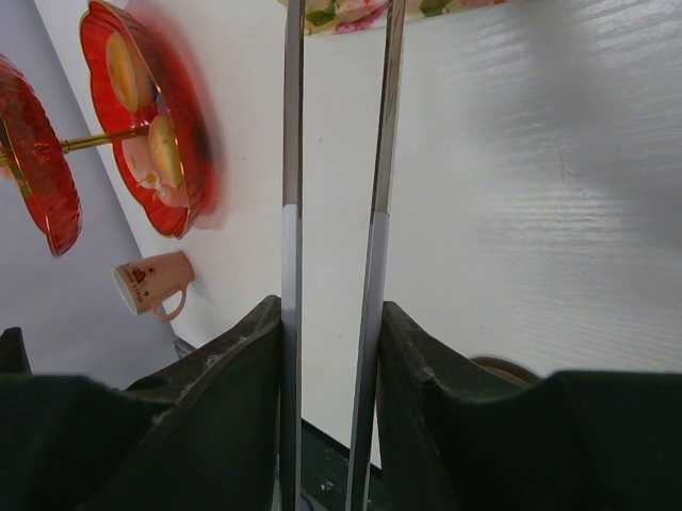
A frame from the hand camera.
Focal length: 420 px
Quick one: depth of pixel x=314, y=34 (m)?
About 0.214 meters.
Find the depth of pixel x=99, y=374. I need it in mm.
Close to 772 millimeters.
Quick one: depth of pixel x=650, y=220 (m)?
Close to 0.149 meters.
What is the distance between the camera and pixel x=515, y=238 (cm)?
Close to 19.2 centimeters.
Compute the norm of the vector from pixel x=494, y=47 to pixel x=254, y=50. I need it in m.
It's about 0.179 meters.
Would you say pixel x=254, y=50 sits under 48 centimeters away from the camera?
yep
